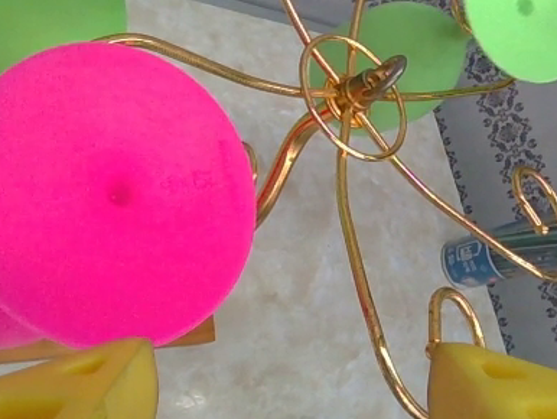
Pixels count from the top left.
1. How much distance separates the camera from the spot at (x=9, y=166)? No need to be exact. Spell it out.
twelve centimetres
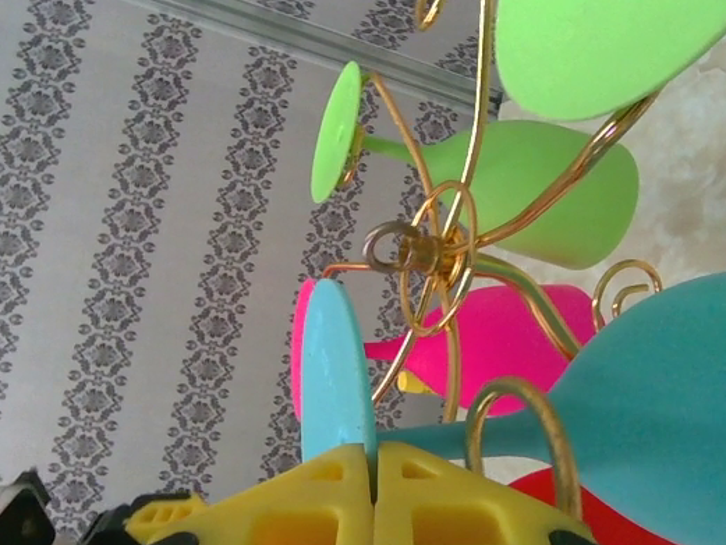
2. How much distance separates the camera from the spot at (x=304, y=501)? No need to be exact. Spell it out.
seven centimetres
